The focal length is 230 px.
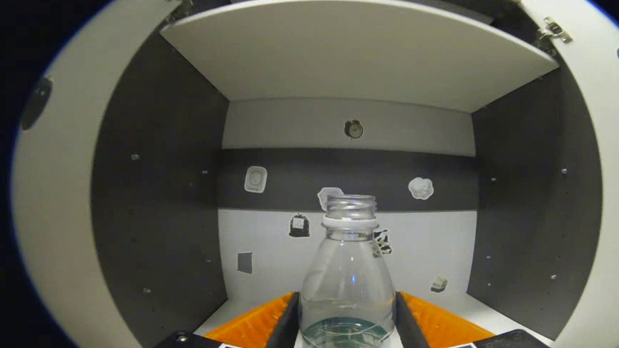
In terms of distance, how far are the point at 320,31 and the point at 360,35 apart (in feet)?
0.152

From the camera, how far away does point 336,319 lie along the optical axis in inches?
4.07

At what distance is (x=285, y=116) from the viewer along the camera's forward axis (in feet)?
1.288

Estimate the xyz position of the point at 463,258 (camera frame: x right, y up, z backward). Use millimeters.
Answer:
(288, -178, -334)

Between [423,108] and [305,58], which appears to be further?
[423,108]

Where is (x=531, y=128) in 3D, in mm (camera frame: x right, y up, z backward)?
(312, 89, -207)

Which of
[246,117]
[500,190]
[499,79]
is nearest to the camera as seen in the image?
[499,79]

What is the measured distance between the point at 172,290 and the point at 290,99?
1.265ft

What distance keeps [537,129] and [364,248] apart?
321 millimetres

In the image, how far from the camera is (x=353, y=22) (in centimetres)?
19.5

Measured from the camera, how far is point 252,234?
36.5 cm

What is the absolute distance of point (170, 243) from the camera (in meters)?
0.233

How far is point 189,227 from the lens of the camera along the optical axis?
285 millimetres

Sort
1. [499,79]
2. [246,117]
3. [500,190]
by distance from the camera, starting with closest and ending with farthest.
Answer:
[499,79] < [500,190] < [246,117]

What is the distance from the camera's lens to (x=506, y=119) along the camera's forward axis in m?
0.266

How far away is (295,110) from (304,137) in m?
0.060

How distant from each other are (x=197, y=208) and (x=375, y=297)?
291 millimetres

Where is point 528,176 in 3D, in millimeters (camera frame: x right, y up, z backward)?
(311, 7, -217)

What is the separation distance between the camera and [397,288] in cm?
33.6

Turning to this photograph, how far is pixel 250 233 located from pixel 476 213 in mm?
416

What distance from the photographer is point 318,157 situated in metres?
0.376

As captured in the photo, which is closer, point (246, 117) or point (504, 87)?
point (504, 87)

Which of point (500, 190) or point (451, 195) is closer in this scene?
point (500, 190)
